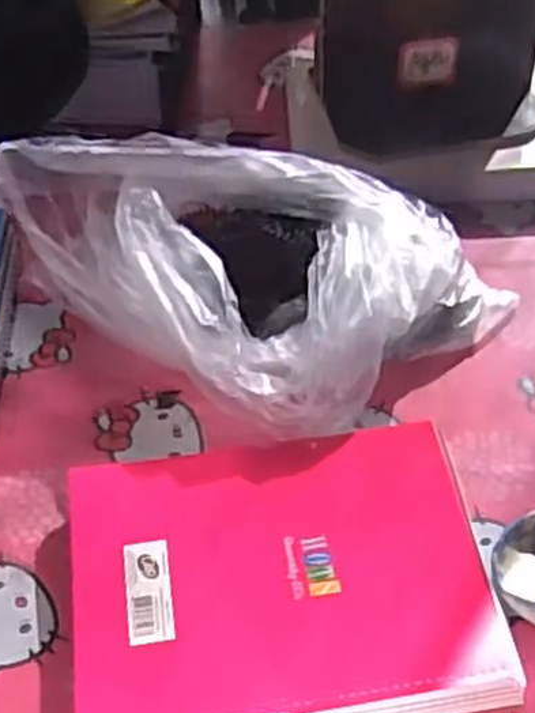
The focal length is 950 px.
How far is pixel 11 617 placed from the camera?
59.5 centimetres

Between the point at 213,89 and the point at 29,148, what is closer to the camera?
the point at 29,148

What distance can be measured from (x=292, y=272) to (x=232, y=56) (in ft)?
1.681

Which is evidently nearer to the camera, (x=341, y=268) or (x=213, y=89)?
(x=341, y=268)

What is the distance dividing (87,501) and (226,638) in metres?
0.137

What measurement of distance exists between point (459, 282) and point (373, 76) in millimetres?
249

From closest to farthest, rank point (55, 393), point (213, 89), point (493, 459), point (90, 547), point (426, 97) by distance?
point (90, 547)
point (493, 459)
point (55, 393)
point (426, 97)
point (213, 89)

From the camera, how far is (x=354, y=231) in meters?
0.713

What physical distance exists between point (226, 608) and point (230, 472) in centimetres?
10.0

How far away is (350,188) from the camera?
0.732 m

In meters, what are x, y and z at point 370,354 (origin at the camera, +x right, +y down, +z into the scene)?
(0.073, -0.001, 0.671)

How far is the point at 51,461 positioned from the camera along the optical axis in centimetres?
68.5

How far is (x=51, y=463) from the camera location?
685mm

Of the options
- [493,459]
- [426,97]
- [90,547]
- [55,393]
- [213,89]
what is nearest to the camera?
[90,547]

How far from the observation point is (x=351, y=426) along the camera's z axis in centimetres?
67.4

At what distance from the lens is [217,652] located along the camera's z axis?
0.550 metres

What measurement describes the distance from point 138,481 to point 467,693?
0.255 meters

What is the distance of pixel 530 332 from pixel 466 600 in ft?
0.899

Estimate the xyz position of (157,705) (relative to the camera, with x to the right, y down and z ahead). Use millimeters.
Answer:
(-64, 200, 532)

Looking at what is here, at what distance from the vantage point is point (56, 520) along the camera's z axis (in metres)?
0.646

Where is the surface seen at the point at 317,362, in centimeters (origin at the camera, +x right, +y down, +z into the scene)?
(3.5, 0.5, 66.3)

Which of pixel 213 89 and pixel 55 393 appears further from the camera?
pixel 213 89

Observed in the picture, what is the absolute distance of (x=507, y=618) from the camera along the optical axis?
55.6 centimetres
